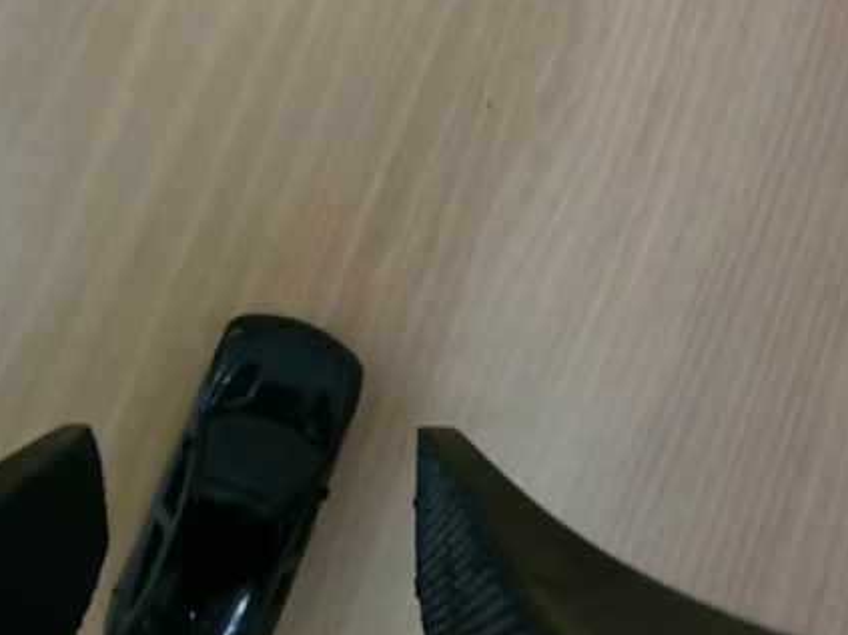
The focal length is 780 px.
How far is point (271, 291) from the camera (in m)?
0.15
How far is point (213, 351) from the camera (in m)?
0.15
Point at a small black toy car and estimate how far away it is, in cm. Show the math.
Pixel: (241, 527)
Endpoints: (160, 486), (306, 547)
Size in pixels = √((306 − 160)² + (547 − 486)²) = 158 px
Real size ≈ 2.7 cm
Distance from the camera = focal length × real size / size in pixels = 780 × 2.7 / 158 = 13.3 cm
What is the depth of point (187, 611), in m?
0.12
